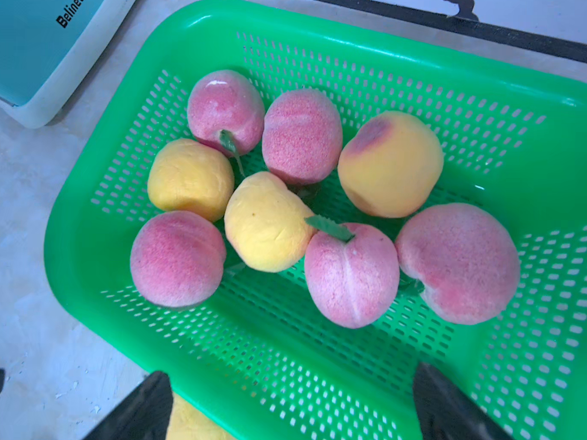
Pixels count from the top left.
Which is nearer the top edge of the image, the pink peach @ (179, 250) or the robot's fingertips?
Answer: the pink peach @ (179, 250)
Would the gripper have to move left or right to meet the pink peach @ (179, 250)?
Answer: left
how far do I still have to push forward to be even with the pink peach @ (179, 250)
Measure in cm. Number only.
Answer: 11.8
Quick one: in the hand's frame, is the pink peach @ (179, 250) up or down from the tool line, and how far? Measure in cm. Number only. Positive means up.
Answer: -2.4
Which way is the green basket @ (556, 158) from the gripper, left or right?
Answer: right
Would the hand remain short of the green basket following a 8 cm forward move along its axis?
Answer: yes
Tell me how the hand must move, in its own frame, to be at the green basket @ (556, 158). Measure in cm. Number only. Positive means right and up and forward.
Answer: 18.3, 3.6, 13.8
